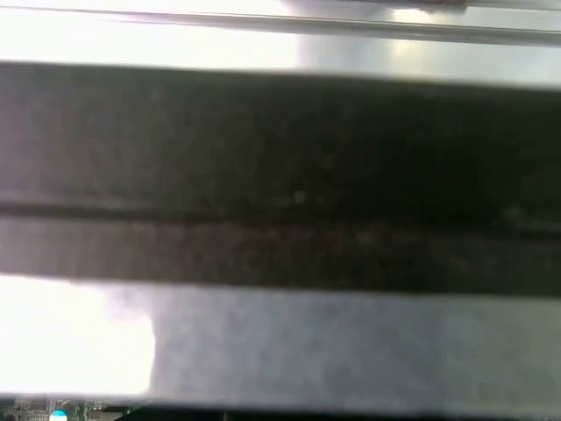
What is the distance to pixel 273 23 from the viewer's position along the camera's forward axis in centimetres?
20.8

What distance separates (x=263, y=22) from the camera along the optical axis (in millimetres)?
207

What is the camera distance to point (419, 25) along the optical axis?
0.667ft

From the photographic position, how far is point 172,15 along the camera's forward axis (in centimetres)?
20.8

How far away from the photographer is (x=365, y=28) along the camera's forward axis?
0.678ft

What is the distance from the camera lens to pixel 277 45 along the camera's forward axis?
0.23 meters
